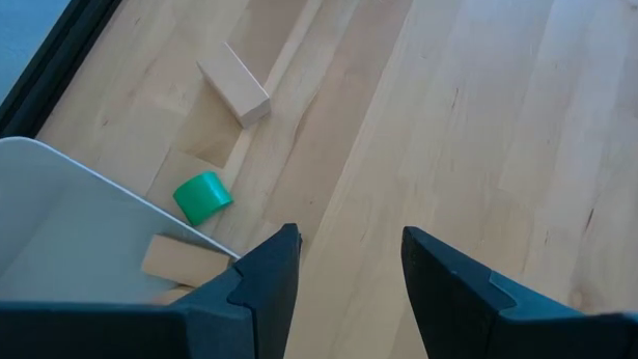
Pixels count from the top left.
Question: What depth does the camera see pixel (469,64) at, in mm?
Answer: 336

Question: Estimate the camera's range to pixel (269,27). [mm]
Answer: 319

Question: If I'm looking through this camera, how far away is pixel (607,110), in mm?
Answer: 344

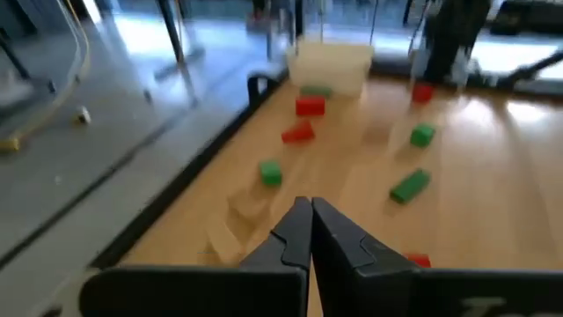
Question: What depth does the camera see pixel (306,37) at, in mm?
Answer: 762

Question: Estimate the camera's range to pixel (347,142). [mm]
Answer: 554

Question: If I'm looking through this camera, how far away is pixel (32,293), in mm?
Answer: 1229

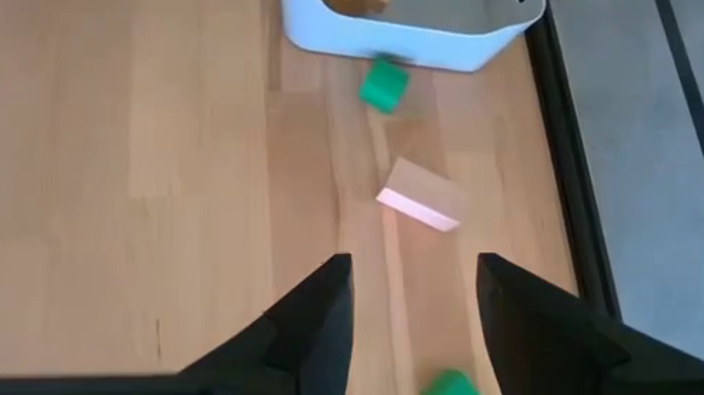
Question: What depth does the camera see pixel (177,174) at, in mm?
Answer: 337

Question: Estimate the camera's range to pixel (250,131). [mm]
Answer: 355

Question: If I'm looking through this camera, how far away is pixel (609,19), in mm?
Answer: 1580

